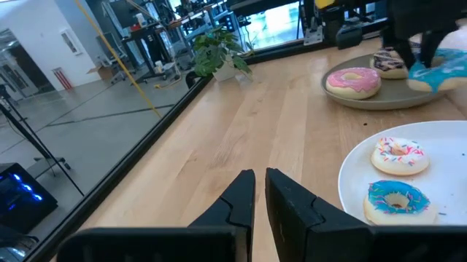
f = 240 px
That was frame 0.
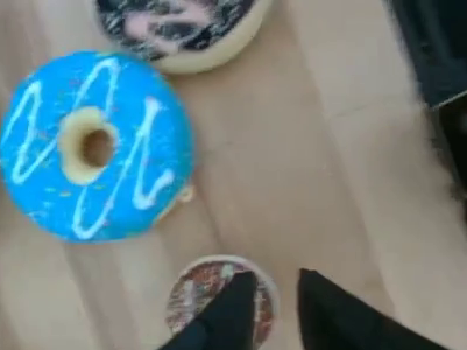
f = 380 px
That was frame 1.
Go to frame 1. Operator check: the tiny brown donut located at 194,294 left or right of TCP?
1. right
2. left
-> 2.
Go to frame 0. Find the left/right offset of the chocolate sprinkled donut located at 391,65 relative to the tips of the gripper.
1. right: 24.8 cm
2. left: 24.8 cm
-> 1.
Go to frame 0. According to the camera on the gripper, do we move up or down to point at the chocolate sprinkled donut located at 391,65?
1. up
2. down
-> 1.
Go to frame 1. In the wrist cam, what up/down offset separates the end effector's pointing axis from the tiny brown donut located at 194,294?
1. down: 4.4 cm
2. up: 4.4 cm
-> 1.
